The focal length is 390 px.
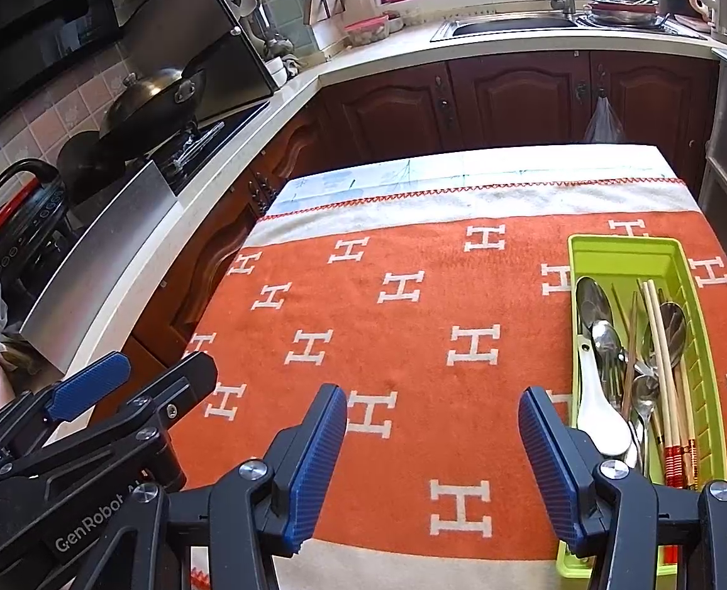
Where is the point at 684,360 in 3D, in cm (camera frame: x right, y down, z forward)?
(26.9, 5.7, 24.2)

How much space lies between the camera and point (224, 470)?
13.46 inches

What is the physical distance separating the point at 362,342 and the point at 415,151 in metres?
0.812

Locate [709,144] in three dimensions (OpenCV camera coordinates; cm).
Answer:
(94.7, -44.4, 70.0)

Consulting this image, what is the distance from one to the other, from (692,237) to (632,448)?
0.280 m

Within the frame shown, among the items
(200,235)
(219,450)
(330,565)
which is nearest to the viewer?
(330,565)

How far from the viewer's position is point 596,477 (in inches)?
2.71

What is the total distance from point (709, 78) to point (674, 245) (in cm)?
83.8

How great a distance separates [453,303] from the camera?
0.384 meters

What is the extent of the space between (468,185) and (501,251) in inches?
6.00

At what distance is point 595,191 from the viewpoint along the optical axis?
0.428 meters

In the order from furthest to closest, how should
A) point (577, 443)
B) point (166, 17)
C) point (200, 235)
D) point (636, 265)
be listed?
point (166, 17) → point (200, 235) → point (636, 265) → point (577, 443)

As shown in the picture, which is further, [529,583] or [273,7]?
[273,7]

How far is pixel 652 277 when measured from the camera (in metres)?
0.312

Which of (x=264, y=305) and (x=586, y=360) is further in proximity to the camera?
(x=264, y=305)

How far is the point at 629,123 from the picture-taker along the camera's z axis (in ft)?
2.566

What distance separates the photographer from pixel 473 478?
0.263 metres

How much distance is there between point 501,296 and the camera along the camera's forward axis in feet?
1.214

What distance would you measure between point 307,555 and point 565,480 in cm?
27.0

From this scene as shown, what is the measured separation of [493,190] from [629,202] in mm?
184

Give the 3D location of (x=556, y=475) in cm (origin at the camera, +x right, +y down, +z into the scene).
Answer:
(4.4, 4.3, 7.6)

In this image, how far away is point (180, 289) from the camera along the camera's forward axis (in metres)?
0.572

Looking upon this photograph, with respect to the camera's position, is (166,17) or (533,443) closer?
(533,443)
